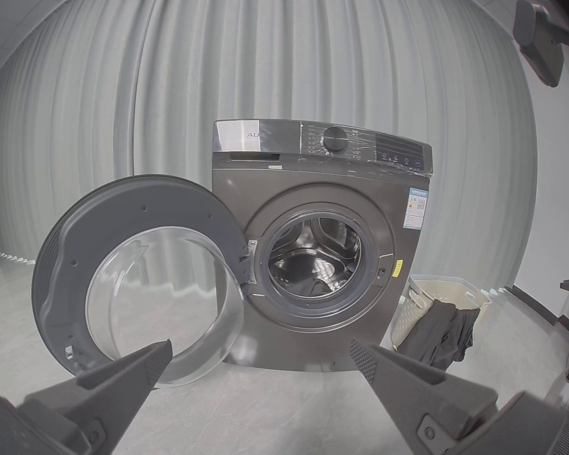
Query: Work out how far the point at <405, 253> is from the camera's viewpoint. Answer in cm.
Result: 51.4cm
Query: From the camera's point of view, which is nearer: the machine @ <319, 245> or the point at <297, 206>?
Result: The point at <297, 206>
Query: Determine the distance from the machine @ <319, 245> to the point at <103, 249>. Answer in cm.
Result: 73.8cm
Query: From the camera, how far is the point at <333, 351> in cm?
Result: 59.2cm
Query: What's the z-distance of the point at <298, 240> from the camera in cm?
Result: 80.6cm
Query: whether the point at <103, 249> is farther from the viewer than the point at <336, 267>
Answer yes or no.
Result: No
Query: Checking: how far is the point at <405, 253> from the point at <298, 240> in cm?
Result: 41.6cm
Query: Say how far the point at <97, 315> is from the point at <333, 351>. Answer in cm.
Result: 69.0cm
